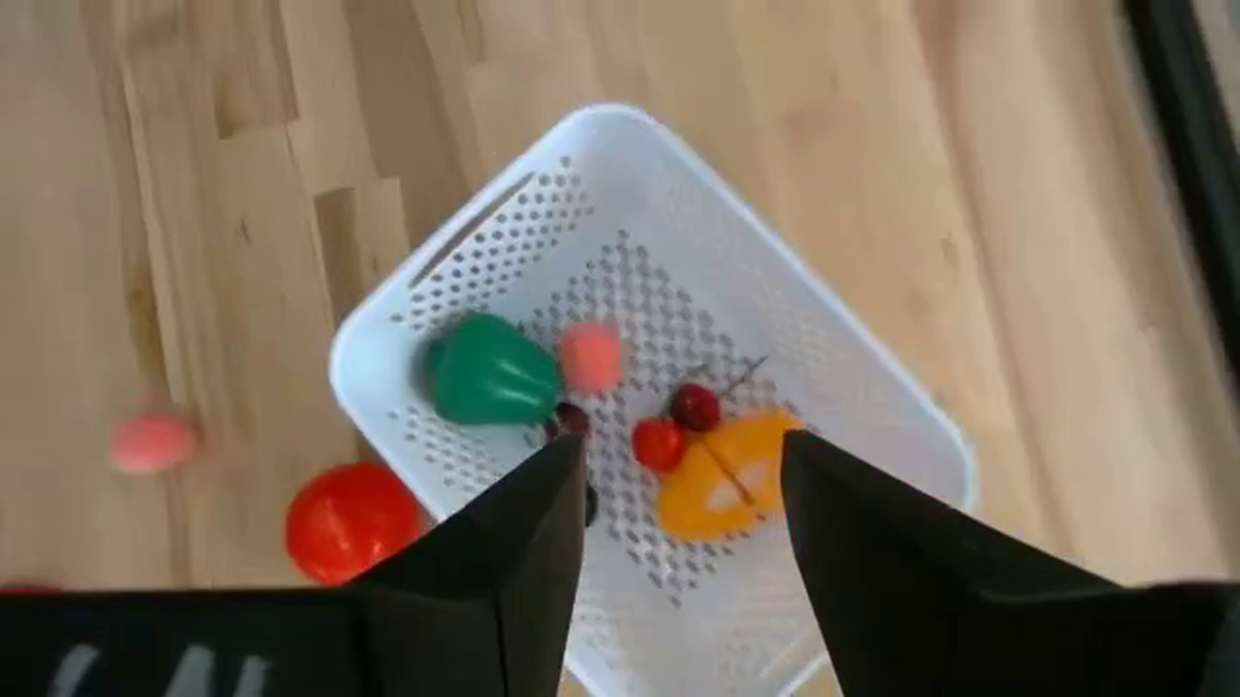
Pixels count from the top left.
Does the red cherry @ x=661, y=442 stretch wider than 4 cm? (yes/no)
No
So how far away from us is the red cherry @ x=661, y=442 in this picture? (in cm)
It's roughly 27.4 cm from the lens.
